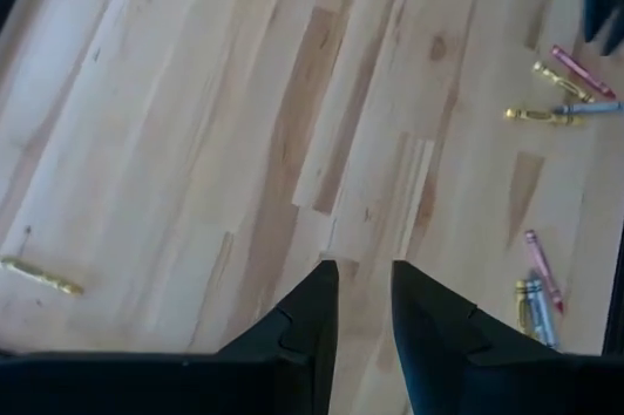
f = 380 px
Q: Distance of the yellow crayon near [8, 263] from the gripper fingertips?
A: roughly 16.9 inches
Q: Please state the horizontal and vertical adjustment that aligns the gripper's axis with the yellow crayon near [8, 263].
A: 13.2 inches left / 4.7 inches down
